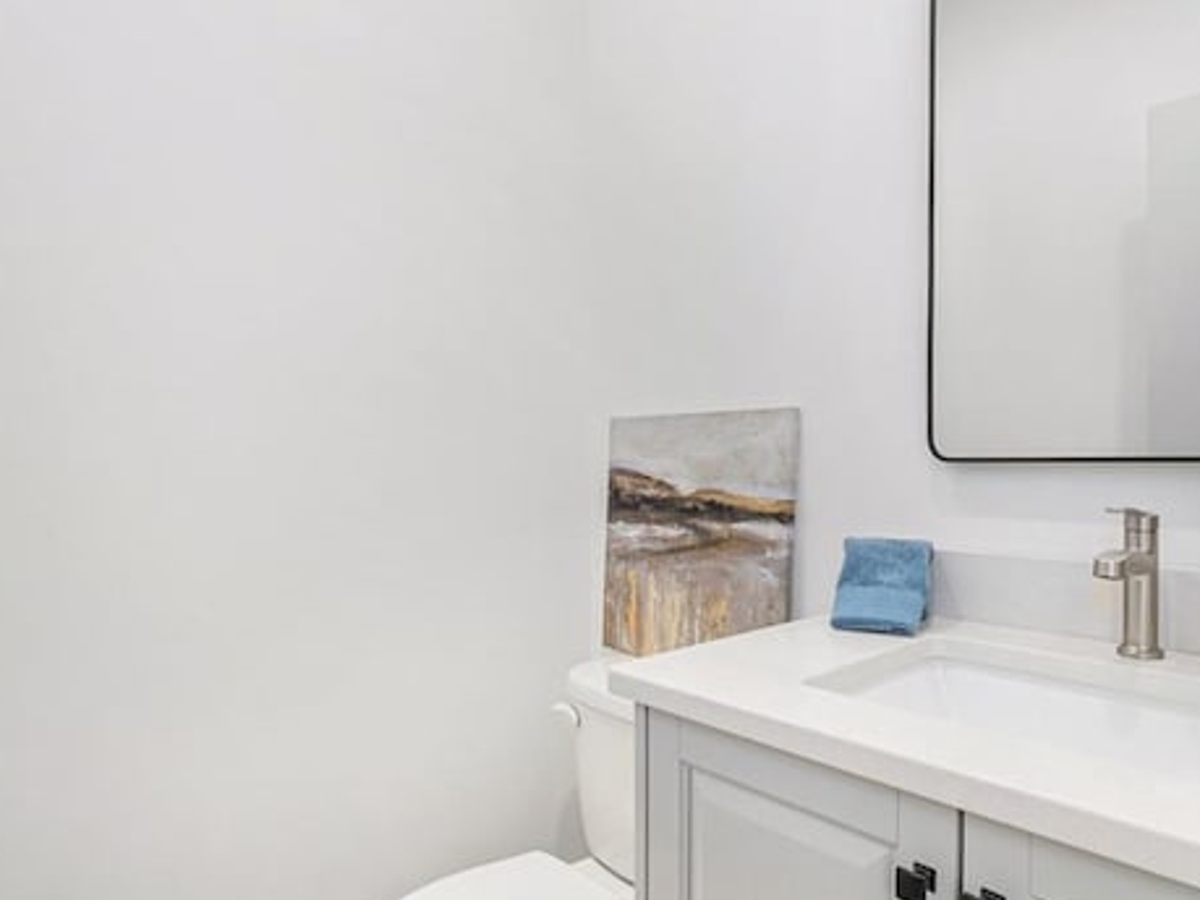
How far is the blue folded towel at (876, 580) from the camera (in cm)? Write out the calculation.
Edge pixels: (835, 586), (933, 586)
True size ≈ 14.3 cm
Size in pixels = 933 − 835 = 98 px
Focal length ≈ 800 px
Depth = focal length × true size / size in pixels = 800 × 14.3 / 98 = 116.7 cm
